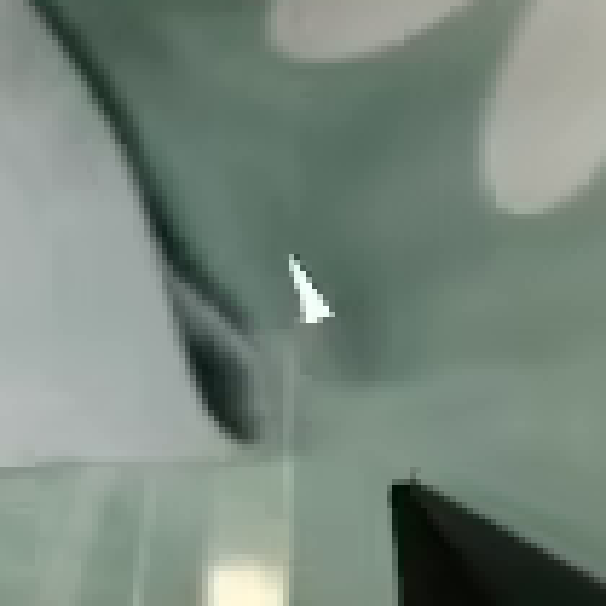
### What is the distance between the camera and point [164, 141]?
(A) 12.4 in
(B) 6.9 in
B

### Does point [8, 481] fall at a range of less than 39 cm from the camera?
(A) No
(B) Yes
B

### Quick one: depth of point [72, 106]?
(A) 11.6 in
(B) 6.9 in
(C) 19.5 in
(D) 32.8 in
B

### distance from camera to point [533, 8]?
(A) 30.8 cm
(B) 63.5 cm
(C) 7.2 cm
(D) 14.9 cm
D

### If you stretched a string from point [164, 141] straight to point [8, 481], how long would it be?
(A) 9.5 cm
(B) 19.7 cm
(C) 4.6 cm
A

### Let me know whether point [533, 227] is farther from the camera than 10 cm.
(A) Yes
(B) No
A

